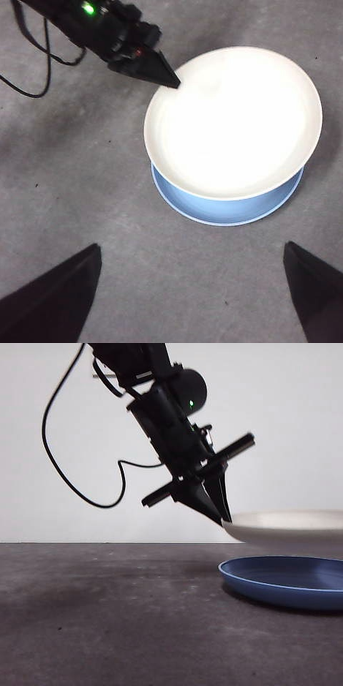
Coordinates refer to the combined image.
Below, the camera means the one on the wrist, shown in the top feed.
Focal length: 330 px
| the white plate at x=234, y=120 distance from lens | 42.0 cm |
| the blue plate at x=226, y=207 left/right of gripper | right |
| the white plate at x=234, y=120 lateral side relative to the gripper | right |
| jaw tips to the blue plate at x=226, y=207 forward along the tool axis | 26.8 cm |
